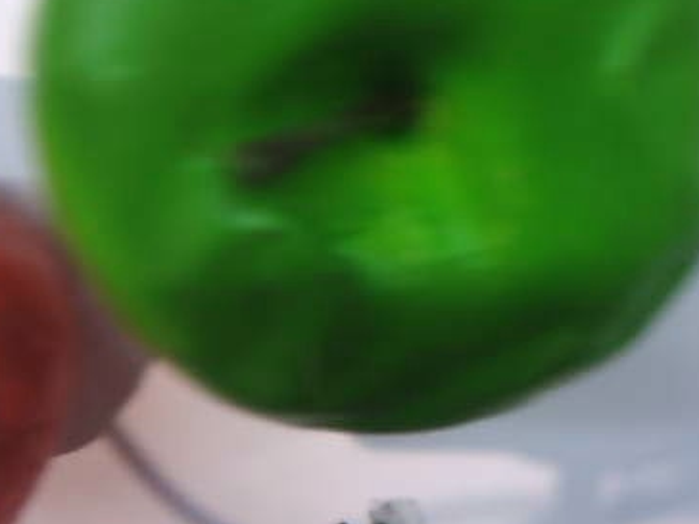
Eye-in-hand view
**Question:** Along the viewing direction, how far away is the point at 139,121? (in millimeters) Number only.
**Answer:** 79

**Question:** Please tell me the depth of the apple @ 388,110 as seen from the camera. (in millimeters) Number only.
**Answer:** 78

**Question:** Depth comparison between the point at 640,96 and the point at 208,505: which is farther?
**Answer:** point at 208,505

